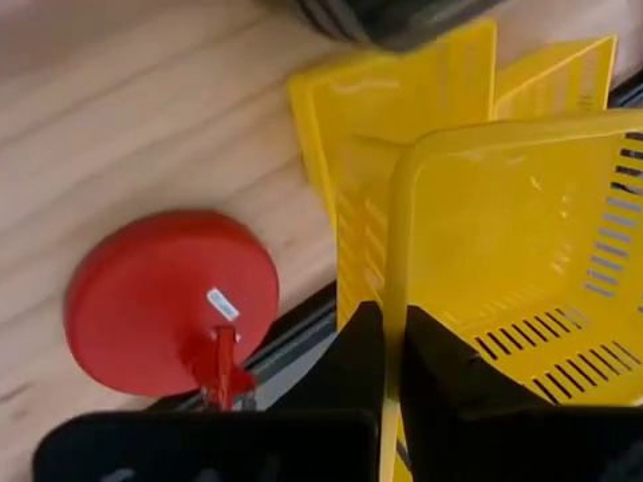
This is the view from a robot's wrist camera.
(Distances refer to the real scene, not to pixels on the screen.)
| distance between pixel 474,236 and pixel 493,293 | 3 cm |
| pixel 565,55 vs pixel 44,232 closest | pixel 44,232 |
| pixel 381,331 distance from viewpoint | 9 cm |
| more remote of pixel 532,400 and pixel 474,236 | pixel 474,236 |
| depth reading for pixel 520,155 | 18 cm |
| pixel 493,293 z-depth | 20 cm |
